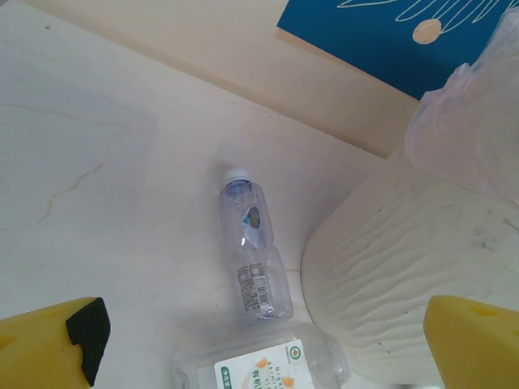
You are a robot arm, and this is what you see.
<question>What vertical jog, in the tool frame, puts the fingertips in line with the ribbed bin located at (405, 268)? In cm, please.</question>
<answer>9.5 cm down</answer>
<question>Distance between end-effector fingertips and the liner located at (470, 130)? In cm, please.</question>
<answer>~19.5 cm</answer>
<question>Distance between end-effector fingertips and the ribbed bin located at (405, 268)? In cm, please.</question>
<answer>~20.4 cm</answer>
